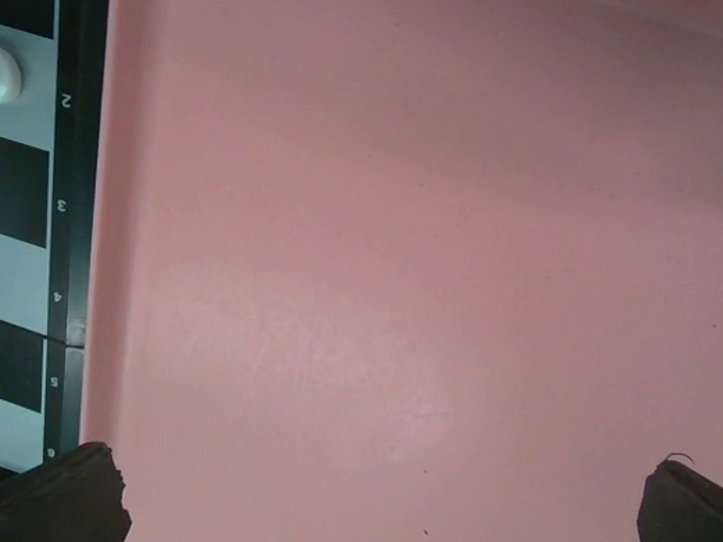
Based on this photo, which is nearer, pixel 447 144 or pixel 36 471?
pixel 36 471

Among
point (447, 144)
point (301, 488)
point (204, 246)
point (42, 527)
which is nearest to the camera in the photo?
point (42, 527)

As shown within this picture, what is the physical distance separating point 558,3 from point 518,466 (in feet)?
0.454

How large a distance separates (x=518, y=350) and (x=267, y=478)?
105 millimetres

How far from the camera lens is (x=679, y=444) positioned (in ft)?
0.531

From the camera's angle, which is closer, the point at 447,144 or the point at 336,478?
the point at 447,144

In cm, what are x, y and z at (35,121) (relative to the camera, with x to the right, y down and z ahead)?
(-9.6, -4.4, 16.4)

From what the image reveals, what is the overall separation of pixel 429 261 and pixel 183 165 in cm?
8.2

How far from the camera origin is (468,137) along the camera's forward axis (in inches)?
5.96

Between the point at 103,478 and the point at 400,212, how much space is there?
0.344ft

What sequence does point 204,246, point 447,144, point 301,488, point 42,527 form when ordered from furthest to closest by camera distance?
point 301,488 > point 204,246 > point 447,144 > point 42,527

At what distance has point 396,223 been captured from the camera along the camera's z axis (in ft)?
0.534

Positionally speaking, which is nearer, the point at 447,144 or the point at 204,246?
the point at 447,144

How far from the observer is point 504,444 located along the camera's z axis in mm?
175

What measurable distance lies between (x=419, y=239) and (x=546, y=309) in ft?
0.142

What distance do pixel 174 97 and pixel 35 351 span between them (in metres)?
0.100

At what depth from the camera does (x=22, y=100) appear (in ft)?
0.534

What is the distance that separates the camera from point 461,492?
18.4 cm

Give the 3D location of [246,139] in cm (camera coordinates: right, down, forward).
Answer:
(-3.4, -3.9, 16.5)

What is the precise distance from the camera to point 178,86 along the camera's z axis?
0.165 metres

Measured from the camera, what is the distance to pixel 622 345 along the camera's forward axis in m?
0.158

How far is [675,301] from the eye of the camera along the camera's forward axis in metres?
0.151

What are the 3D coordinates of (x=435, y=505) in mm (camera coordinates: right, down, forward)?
(26, 83, 188)
